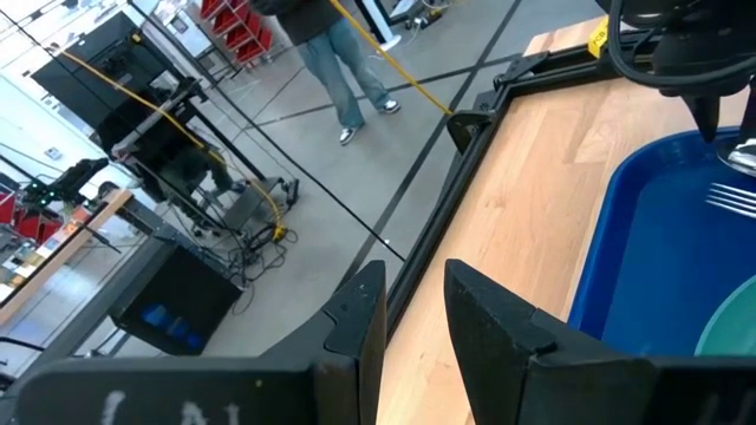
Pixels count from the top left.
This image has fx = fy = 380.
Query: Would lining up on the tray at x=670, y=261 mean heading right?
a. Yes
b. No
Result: a
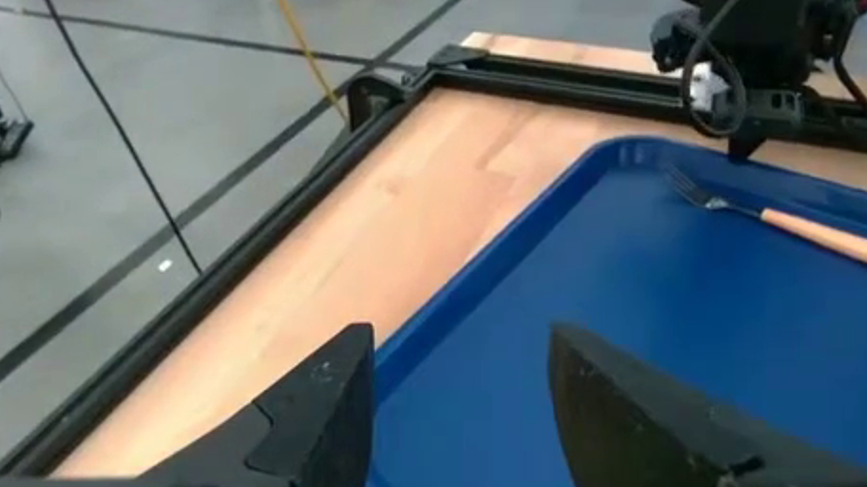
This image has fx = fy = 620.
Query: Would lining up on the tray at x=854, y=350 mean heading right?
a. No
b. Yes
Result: b
